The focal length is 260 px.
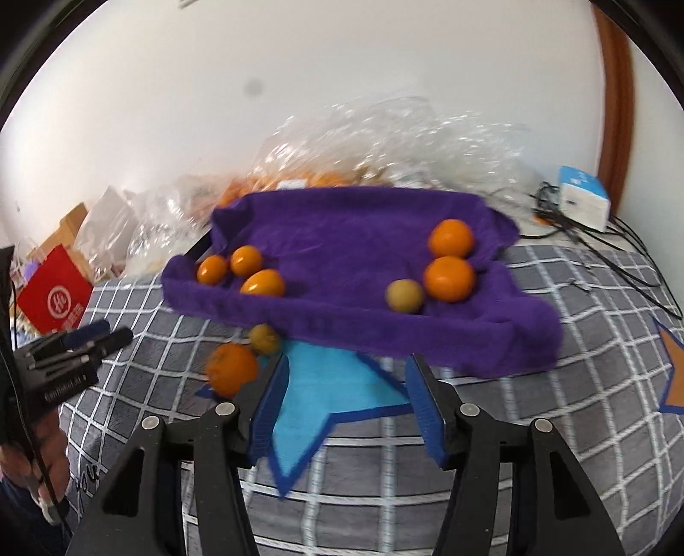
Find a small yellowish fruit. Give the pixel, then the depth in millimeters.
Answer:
(263, 338), 189 millimeters

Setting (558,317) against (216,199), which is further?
(216,199)

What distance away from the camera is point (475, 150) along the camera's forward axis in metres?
0.329

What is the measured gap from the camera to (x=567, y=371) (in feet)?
0.472

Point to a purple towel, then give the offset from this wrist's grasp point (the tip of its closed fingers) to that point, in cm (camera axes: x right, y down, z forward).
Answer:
(342,239), offset (-0.7, -9.5, 16.5)

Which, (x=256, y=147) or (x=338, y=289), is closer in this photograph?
(x=338, y=289)

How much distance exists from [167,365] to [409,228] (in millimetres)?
296

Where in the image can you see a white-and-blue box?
(583, 197)

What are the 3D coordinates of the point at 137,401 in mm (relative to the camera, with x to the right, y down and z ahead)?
(-191, 99, 167)

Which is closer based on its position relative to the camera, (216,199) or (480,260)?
(480,260)

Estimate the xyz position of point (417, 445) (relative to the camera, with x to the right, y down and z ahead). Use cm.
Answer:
(4.2, 9.2, 13.5)

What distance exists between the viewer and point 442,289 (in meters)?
0.199

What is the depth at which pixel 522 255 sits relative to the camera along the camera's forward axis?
0.791ft

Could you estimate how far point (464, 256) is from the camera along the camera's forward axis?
0.751 ft

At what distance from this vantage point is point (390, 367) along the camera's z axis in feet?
0.587

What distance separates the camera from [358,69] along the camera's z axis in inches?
12.85

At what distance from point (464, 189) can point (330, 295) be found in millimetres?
258

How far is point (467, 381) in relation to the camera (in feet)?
0.530

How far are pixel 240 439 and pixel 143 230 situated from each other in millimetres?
432

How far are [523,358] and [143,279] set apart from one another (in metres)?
0.442
